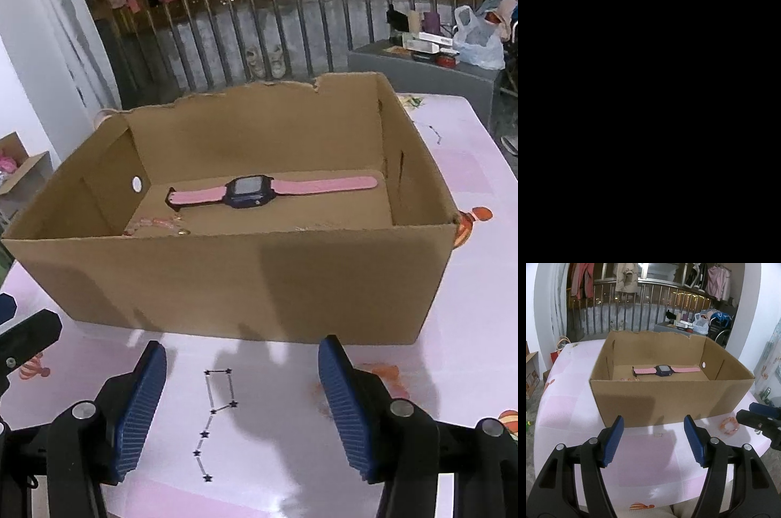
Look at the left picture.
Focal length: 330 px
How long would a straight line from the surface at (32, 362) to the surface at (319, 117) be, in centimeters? 37.9 centimeters.
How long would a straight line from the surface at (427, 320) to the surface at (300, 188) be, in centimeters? 18.8 centimeters.
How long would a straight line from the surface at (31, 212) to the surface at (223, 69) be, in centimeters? 234.6 centimeters.
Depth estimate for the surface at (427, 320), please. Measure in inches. 8.5 inches.
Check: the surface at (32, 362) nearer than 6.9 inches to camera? No.
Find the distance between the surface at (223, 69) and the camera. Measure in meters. 2.137 meters.
